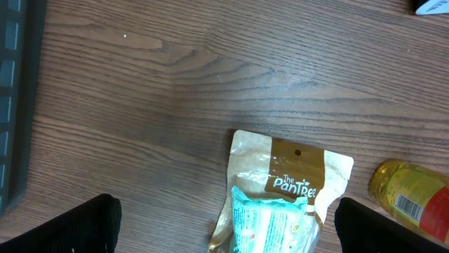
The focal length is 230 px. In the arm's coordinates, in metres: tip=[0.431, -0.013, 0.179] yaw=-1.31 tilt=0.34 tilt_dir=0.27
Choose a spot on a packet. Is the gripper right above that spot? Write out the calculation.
Packet: pixel (279, 169)
Going straight down, the gripper lands at: (224, 136)
Offset right in the image ≈ 0.060 m
Offset up in the image ≈ -0.028 m
Image right, in the arm's axes = (cos(yaw), sin(yaw)) = (cos(-1.31), sin(-1.31)) = (0.258, -0.966)
Image up, in the arm's axes = (-sin(yaw), cos(yaw)) = (0.966, 0.258)
Move = offset right · image right + offset up · image up = 0.060 · (0.258, -0.966) + (-0.028) · (0.966, 0.258) = (-0.012, -0.065) m
Target = tip + move = (0.431, -0.013) + (-0.012, -0.065) = (0.419, -0.078) m
Distance to move = √((-0.012)² + (-0.065)²) = 0.066 m
Lined up (within 0.02 m)? 0.066 ≥ 0.02, so no
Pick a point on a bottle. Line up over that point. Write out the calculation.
Bottle: pixel (407, 188)
Going straight down, the gripper lands at: (224, 136)
Offset right in the image ≈ 0.190 m
Offset up in the image ≈ -0.044 m
Image right, in the arm's axes = (cos(yaw), sin(yaw)) = (cos(-1.31), sin(-1.31)) = (0.258, -0.966)
Image up, in the arm's axes = (-sin(yaw), cos(yaw)) = (0.966, 0.258)
Move = offset right · image right + offset up · image up = 0.190 · (0.258, -0.966) + (-0.044) · (0.966, 0.258) = (0.007, -0.195) m
Target = tip + move = (0.431, -0.013) + (0.007, -0.195) = (0.438, -0.208) m
Distance to move = √(0.007² + (-0.195)²) = 0.195 m
Lined up before moving (within 0.02 m)? 0.195 ≥ 0.02, so no
